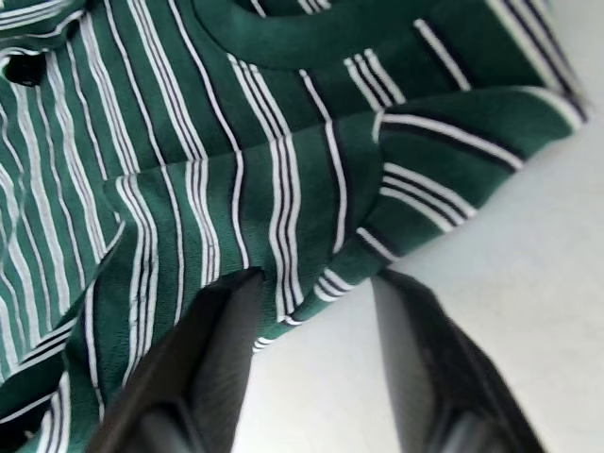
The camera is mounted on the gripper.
* **far object pixel column 331, row 397 vs pixel column 156, row 77:** Pixel column 156, row 77
* **pixel column 560, row 318 or pixel column 222, row 124 farther away:** Pixel column 222, row 124
* **farther one between pixel column 234, row 73 and pixel column 566, row 89:** Pixel column 234, row 73
